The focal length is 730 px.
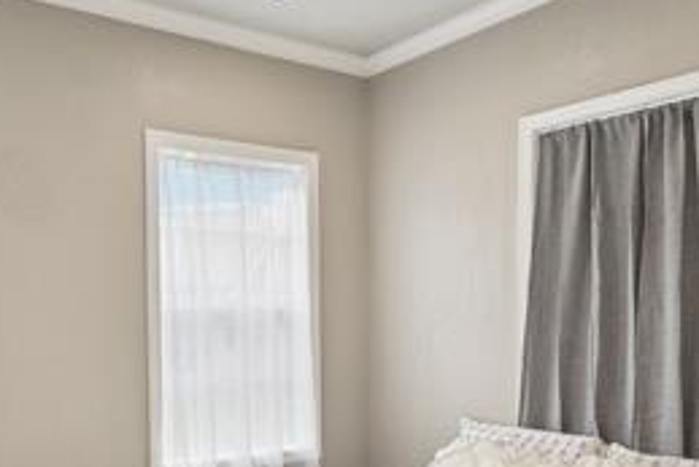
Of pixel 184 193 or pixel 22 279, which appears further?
pixel 184 193

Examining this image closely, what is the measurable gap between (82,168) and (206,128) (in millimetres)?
656

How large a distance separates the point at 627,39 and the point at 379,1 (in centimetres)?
101

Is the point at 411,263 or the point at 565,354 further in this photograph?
the point at 411,263

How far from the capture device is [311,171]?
378cm

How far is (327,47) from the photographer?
3883 millimetres

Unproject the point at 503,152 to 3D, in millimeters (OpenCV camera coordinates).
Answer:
(645, -331, 3436)

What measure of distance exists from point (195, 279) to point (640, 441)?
1914 millimetres

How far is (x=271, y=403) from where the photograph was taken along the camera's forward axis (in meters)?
3.46

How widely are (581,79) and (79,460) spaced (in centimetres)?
255

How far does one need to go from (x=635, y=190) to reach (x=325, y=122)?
1.58 metres

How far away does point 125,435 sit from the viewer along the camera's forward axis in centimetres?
295

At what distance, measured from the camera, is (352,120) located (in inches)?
159

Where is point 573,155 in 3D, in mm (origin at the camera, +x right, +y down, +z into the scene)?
(865, -288, 3166)

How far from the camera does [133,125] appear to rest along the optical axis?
314 cm

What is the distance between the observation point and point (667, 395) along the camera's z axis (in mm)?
2737

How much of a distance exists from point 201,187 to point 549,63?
1.57 meters

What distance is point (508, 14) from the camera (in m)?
3.44

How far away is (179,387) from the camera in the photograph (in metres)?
3.14

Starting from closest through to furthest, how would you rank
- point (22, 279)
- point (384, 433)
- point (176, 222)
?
1. point (22, 279)
2. point (176, 222)
3. point (384, 433)

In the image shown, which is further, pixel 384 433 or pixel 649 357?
pixel 384 433

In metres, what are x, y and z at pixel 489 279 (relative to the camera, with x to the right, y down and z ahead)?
(0.60, 0.23, 3.42)

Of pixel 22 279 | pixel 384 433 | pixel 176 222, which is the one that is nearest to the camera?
pixel 22 279
